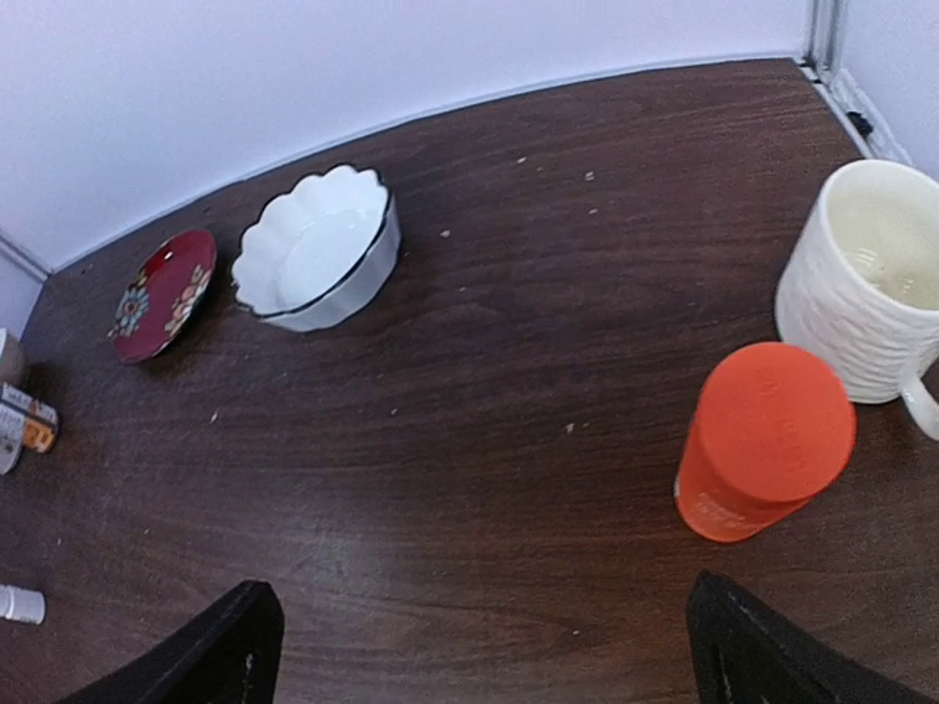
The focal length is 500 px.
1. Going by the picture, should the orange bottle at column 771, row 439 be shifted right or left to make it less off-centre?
Left.
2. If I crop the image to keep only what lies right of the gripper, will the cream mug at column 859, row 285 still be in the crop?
Yes.
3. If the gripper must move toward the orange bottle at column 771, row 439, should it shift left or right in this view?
Right.
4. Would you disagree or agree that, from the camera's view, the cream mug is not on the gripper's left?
Agree.
